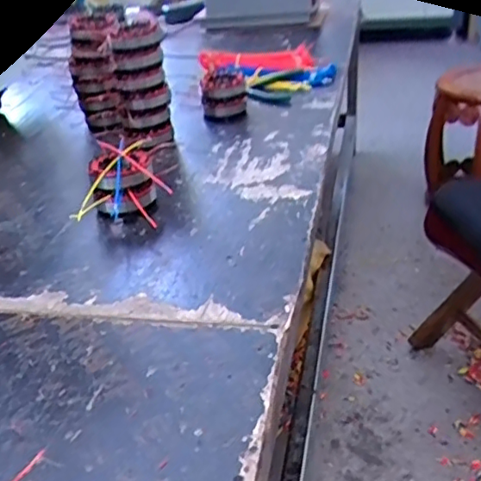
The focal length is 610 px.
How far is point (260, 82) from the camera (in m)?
1.249
